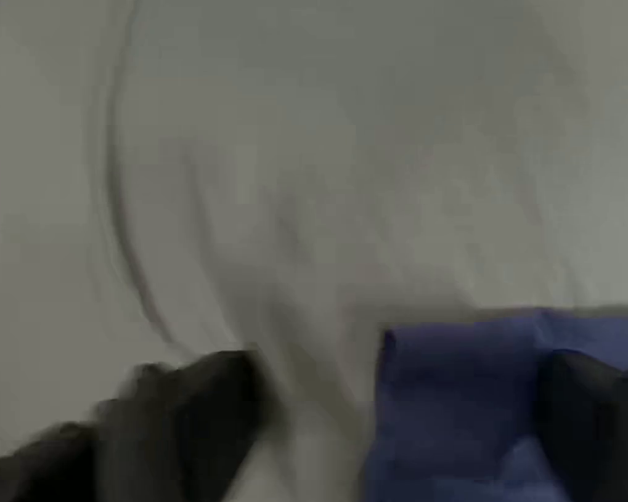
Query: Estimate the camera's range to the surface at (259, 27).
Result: Around 5.2 in.
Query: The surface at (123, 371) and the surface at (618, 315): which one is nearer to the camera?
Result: The surface at (618, 315).
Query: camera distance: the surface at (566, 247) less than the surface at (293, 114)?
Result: Yes.
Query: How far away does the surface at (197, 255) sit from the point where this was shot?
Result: Around 4.7 in.
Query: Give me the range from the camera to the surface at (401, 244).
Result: Around 4.2 in.
